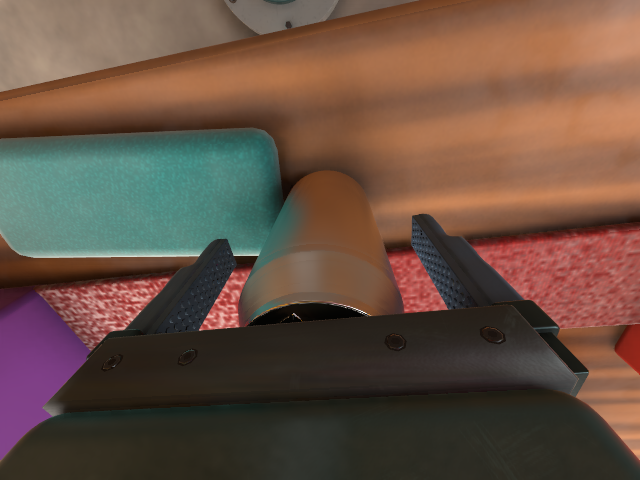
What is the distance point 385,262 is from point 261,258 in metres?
0.044

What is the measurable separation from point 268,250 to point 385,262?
0.042 m

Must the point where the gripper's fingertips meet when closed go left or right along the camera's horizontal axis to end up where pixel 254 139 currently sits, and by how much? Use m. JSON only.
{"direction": "left", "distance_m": 0.038}

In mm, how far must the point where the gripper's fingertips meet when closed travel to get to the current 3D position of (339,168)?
58

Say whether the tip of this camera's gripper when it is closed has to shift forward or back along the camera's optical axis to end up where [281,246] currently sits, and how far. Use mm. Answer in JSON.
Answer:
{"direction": "back", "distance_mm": 68}

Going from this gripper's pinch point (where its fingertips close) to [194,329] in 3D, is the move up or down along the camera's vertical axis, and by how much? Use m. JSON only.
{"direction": "down", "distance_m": 0.040}

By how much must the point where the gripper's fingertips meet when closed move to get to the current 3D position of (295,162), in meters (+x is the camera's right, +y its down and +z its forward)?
(-0.016, -0.055, 0.022)

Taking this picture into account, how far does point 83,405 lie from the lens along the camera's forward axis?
5.4cm

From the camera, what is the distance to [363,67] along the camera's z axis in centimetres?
14.6

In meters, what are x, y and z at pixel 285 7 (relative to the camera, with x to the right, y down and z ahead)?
(-0.096, -0.646, 0.691)

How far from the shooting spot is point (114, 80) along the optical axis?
15.7cm

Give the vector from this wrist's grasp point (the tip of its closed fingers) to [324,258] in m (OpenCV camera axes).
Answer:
(0.002, 0.005, -0.079)

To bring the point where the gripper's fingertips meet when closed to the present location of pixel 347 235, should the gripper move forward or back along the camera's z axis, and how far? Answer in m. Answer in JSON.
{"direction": "back", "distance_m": 0.065}

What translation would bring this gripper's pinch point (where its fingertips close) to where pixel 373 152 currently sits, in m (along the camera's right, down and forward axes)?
(0.037, -0.060, 0.016)

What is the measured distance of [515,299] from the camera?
7.7 centimetres

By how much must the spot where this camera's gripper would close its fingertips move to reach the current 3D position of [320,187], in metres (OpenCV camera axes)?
(0.001, -0.029, -0.021)

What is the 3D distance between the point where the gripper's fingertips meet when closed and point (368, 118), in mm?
85

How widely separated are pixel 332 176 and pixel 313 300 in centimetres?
10.3

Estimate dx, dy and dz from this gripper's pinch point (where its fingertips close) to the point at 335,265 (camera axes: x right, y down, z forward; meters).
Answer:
(0.005, 0.007, -0.080)

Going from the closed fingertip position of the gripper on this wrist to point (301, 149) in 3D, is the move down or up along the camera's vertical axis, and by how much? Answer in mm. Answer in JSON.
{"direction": "up", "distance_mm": 63}
